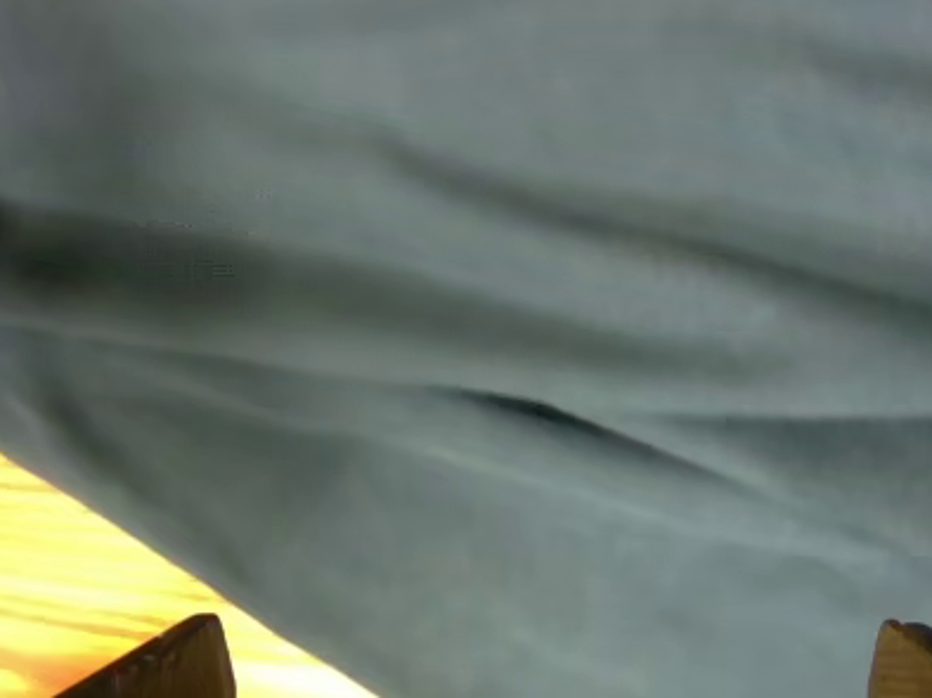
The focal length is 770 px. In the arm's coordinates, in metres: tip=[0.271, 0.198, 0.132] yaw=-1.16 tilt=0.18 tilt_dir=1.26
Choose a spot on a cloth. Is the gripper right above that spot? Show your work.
Cloth: at (635, 313)
Going straight down, the gripper lands at: (633, 344)
Offset right in the image: about 0.001 m
Offset up in the image: about 0.009 m
Image right, in the arm's axes = (cos(yaw), sin(yaw)) = (cos(-1.16), sin(-1.16)) = (0.399, -0.917)
Image up, in the arm's axes = (-sin(yaw), cos(yaw)) = (0.917, 0.399)
Move = offset right * image right + offset up * image up = 0.001 * (0.399, -0.917) + 0.009 * (0.917, 0.399) = (0.009, 0.003) m
Target = tip + move = (0.271, 0.198) + (0.009, 0.003) = (0.280, 0.201) m
Length of the move = sqrt(0.009^2 + 0.003^2) = 0.009 m
Lined up (within 0.02 m)? 0.009 < 0.02, so yes
